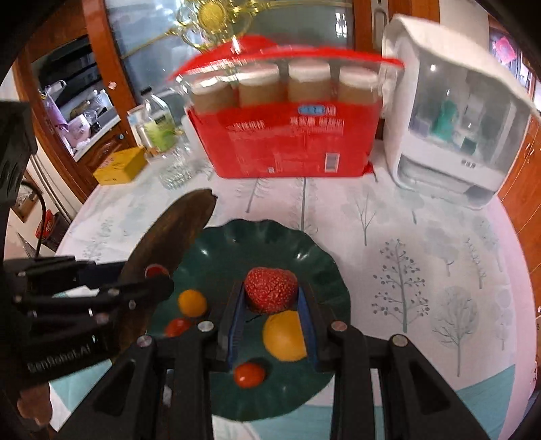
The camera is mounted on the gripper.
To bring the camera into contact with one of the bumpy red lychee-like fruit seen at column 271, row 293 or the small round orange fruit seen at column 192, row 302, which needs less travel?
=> the bumpy red lychee-like fruit
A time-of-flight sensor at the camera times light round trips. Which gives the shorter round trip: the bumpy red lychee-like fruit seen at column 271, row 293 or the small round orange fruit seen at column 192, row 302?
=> the bumpy red lychee-like fruit
